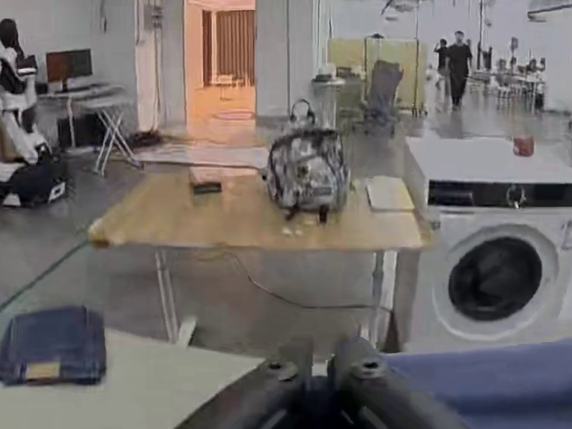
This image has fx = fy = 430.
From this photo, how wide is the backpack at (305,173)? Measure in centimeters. 29.7cm
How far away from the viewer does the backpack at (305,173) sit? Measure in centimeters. 128.1cm
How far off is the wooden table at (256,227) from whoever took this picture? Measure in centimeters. 121.1cm
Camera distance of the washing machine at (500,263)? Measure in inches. 54.0in
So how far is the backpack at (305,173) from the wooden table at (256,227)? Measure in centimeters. 22.1cm
